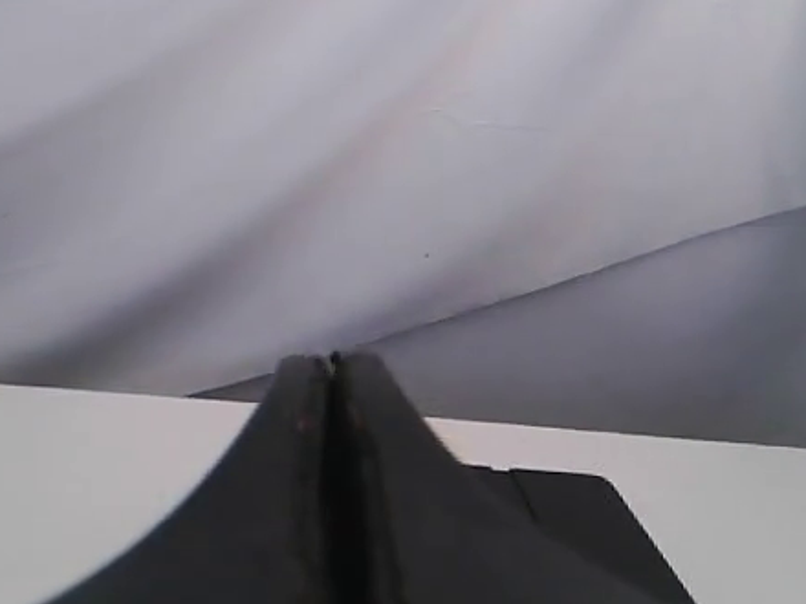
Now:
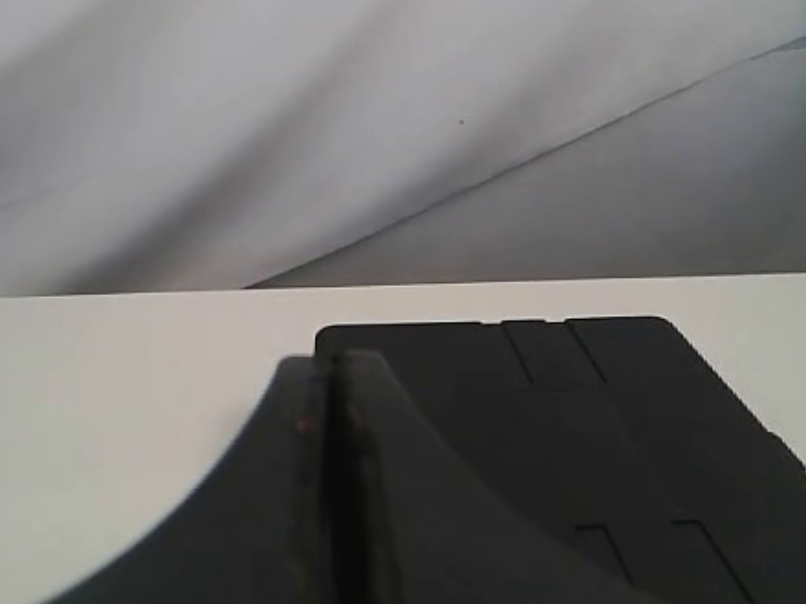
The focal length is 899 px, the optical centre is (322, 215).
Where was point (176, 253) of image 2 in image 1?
[132, 350]
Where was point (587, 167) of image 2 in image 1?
[547, 316]
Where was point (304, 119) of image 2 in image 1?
[278, 234]
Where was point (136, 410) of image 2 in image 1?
[67, 510]
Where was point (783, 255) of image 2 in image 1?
[730, 427]
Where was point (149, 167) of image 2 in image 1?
[118, 261]
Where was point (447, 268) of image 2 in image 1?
hidden
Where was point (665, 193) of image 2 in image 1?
[621, 351]
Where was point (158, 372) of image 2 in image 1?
[96, 472]
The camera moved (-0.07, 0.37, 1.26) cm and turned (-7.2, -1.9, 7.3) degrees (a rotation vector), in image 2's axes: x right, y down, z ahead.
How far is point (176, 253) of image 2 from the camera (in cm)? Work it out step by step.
In image 1: (132, 350)
Lens distortion: small
Without the rotation = (132, 350) rotated by (7.2, 1.9, -7.3) degrees = (176, 257)
Shift in y = 257 − 253 = 4 px, too small to triangulate
Estimated depth ≈ 94.7 cm
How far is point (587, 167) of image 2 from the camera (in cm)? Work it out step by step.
In image 1: (547, 316)
Lens distortion: small
Without the rotation = (547, 316) rotated by (7.2, 1.9, -7.3) degrees = (582, 172)
Shift in x = 582 − 587 = -5 px, too small to triangulate
Estimated depth ≈ 95.6 cm
